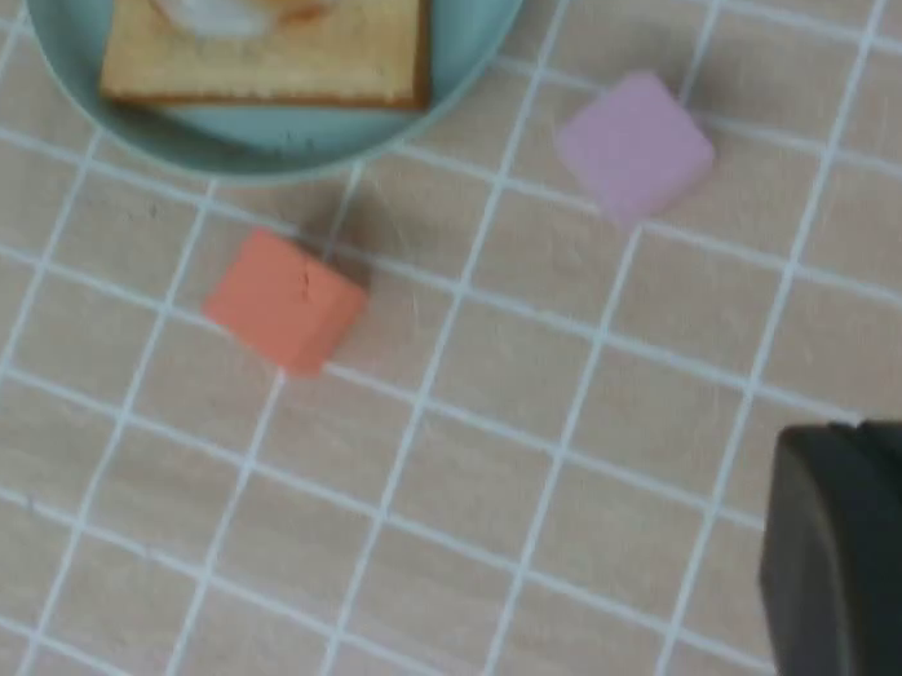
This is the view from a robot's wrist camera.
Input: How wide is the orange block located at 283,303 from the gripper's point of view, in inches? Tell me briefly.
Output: The orange block located at 283,303 has a width of 1.7 inches.
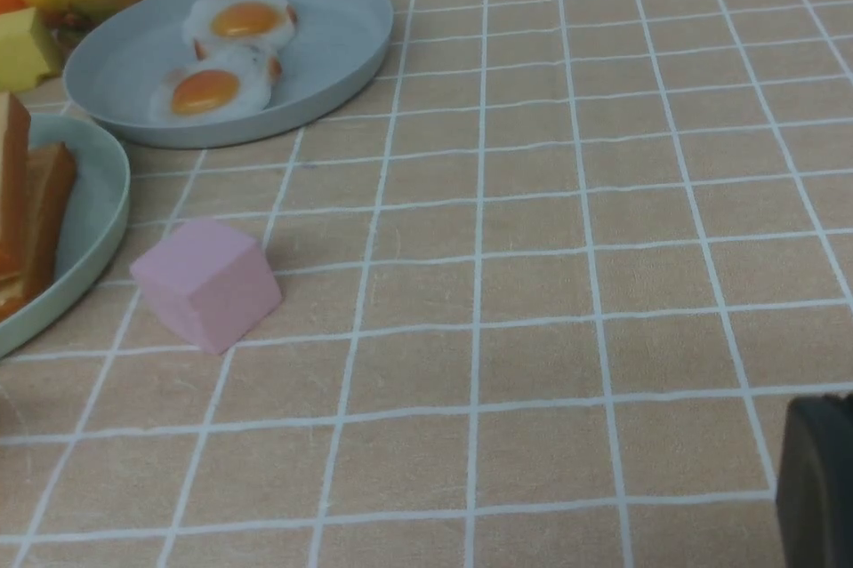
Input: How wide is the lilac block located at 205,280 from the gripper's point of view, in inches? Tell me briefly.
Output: The lilac block located at 205,280 has a width of 2.0 inches.
